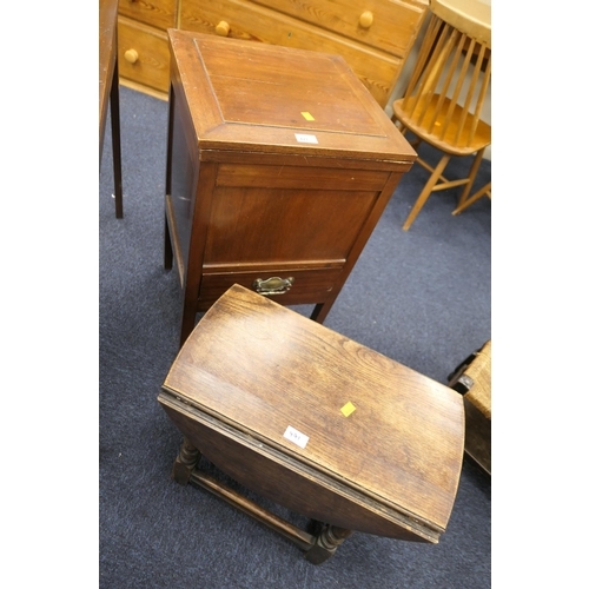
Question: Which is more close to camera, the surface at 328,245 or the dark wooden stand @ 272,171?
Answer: The dark wooden stand @ 272,171

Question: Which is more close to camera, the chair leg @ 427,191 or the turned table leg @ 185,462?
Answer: The turned table leg

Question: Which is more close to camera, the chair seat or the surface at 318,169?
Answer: The surface at 318,169

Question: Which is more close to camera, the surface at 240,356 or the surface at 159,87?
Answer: The surface at 240,356

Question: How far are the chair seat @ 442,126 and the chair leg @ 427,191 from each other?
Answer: ~0.8 feet

